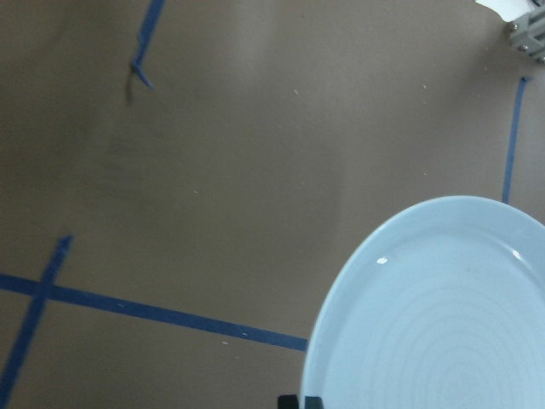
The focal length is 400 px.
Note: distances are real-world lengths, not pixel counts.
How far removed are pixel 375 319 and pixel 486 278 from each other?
0.228 ft

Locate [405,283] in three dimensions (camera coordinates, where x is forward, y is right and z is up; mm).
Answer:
(195, 65, -38)

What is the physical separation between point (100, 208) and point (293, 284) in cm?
16.3

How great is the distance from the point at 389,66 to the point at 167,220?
0.265 metres

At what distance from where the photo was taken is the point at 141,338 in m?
0.287

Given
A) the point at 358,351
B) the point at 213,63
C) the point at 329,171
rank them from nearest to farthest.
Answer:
the point at 358,351, the point at 213,63, the point at 329,171

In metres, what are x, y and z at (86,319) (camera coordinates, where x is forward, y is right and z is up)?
(0.275, -0.130, -0.078)

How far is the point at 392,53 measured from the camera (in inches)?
15.69

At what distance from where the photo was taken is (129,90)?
0.303 metres

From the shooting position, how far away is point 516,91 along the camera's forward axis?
45.6 centimetres

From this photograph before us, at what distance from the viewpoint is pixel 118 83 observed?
0.989 feet

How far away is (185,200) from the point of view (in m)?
0.309

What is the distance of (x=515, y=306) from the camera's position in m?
0.211

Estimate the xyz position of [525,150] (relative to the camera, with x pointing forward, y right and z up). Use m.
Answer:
(0.450, 0.288, 0.064)

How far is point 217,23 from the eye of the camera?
0.336 metres

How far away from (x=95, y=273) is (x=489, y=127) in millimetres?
416

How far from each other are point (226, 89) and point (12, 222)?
0.187 meters

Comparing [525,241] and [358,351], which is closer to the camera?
[358,351]

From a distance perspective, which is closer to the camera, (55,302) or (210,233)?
(55,302)

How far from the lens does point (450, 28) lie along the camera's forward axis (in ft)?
1.412

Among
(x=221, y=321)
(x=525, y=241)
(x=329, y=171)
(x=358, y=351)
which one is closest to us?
(x=358, y=351)

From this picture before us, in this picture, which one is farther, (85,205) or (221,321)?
(221,321)

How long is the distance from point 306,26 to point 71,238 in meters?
0.271
